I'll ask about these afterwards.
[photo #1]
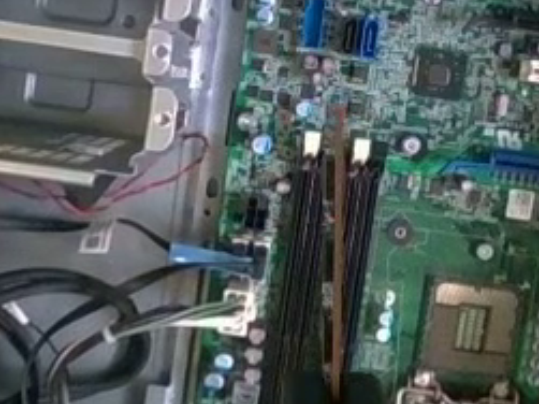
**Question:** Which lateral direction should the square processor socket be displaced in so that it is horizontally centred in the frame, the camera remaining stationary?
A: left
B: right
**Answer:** A

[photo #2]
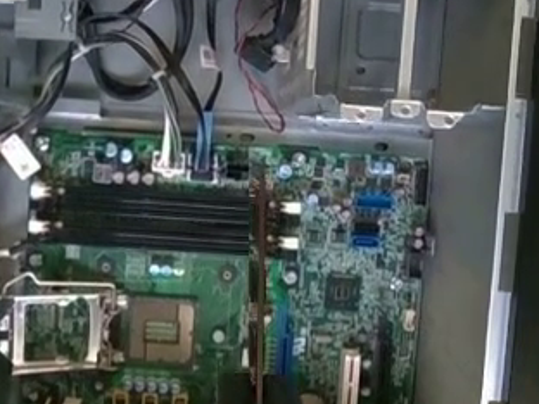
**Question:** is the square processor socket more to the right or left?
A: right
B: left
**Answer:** B

